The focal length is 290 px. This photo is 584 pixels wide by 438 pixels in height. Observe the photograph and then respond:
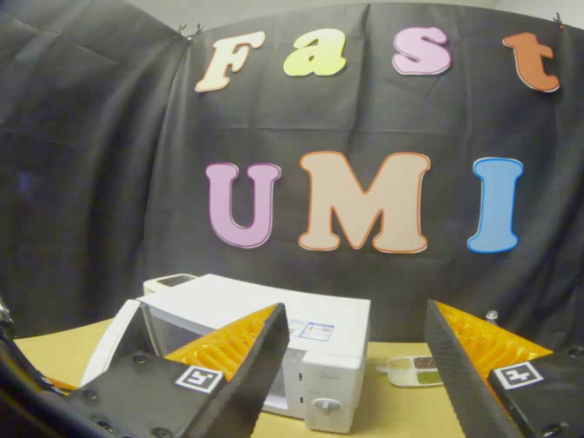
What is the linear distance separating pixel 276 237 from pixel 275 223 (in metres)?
0.049

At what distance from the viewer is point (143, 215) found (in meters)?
0.978

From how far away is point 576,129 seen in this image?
454 millimetres

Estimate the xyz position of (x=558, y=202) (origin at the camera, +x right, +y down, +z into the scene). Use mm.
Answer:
(753, -29, 524)

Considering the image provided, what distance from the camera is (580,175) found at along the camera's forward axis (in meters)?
0.471

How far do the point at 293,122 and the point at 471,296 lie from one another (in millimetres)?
816

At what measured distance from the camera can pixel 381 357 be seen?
669mm

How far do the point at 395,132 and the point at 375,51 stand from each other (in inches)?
13.03

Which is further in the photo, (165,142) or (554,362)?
(165,142)

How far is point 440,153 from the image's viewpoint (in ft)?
2.183

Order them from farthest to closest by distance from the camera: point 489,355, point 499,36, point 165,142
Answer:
point 165,142 → point 499,36 → point 489,355

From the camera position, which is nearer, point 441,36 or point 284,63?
point 441,36

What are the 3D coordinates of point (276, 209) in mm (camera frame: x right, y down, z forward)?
(-48, -31, 861)

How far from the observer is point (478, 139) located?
0.615 meters

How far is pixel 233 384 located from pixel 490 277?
82.4cm

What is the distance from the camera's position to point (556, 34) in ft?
1.307

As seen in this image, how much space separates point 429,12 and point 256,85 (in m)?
0.688

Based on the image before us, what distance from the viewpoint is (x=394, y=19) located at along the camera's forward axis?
667mm

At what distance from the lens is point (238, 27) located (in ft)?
2.957

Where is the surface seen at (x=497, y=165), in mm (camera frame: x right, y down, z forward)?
(562, -158, 602)

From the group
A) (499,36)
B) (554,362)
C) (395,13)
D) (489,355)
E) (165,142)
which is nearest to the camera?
(554,362)

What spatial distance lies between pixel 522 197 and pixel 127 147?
1.340 metres
